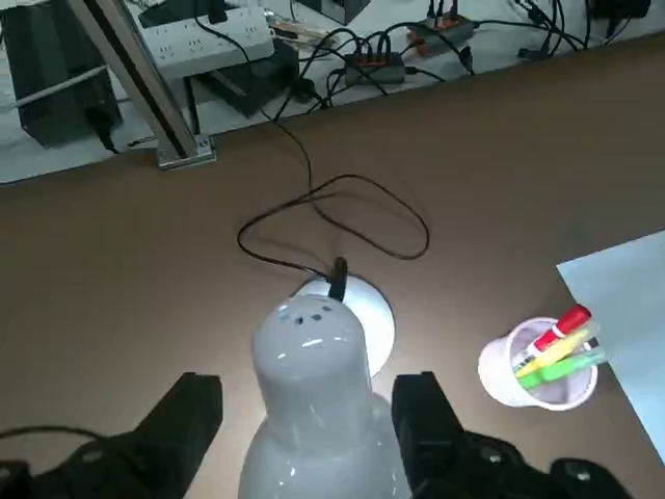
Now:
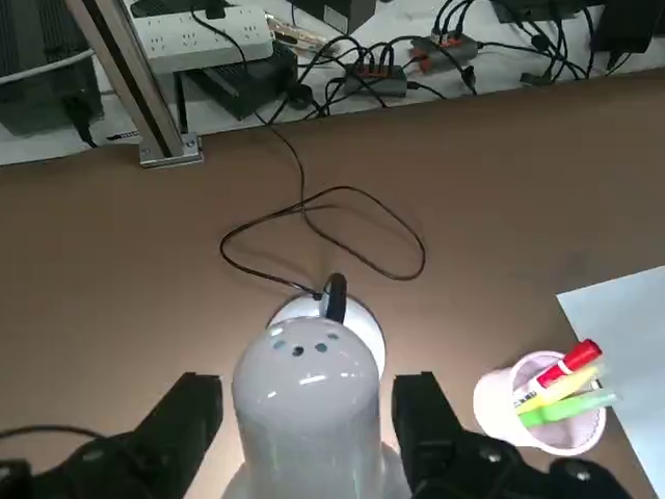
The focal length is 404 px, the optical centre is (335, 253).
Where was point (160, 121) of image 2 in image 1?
[174, 125]
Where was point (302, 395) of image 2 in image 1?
[305, 355]
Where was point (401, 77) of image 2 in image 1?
[399, 63]
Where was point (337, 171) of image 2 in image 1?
[342, 160]
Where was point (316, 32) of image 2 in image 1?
[314, 25]
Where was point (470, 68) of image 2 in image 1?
[467, 48]
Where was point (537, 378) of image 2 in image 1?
[534, 343]
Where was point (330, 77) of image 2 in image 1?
[331, 69]
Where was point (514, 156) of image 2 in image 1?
[513, 133]
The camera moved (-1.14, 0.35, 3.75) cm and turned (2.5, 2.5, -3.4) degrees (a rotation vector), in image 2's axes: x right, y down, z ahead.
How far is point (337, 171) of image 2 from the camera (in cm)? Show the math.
Match in image 1: (342, 160)
Lens distortion: small
Without the rotation = (342, 160) rotated by (-2.5, -2.5, 3.4) degrees = (329, 178)
Shift in x = 329 − 337 = -8 px, too small to triangulate
Depth ≈ 56.7 cm
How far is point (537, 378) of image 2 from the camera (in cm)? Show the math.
Match in image 1: (534, 343)
Lens distortion: small
Without the rotation = (534, 343) rotated by (-2.5, -2.5, 3.4) degrees = (509, 371)
Shift in x = 509 − 537 = -28 px
Pixels from centre = 509 − 335 = 174 px
Depth = (focal length × move right − pixels from centre × move ahead) ÷ shift = (404 × (-1.14) − 174 × 3.75) ÷ (-28) = (-460.56 − 652.5) ÷ (-28) = -1113.06 ÷ (-28) = 39.8 cm
